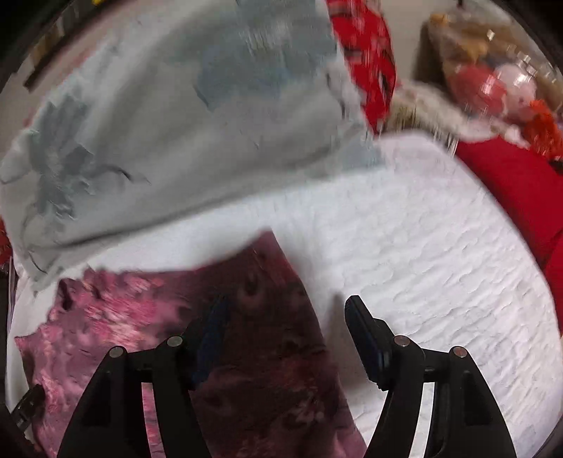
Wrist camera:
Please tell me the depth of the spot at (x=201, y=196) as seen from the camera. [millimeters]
193 millimeters

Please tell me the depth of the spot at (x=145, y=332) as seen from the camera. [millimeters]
119 millimeters

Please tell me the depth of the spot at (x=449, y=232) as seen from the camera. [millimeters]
148 millimeters

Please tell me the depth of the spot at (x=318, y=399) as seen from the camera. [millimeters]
91 millimeters

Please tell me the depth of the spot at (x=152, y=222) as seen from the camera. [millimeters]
195 millimeters

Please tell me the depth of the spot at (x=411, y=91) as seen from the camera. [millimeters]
402 millimeters

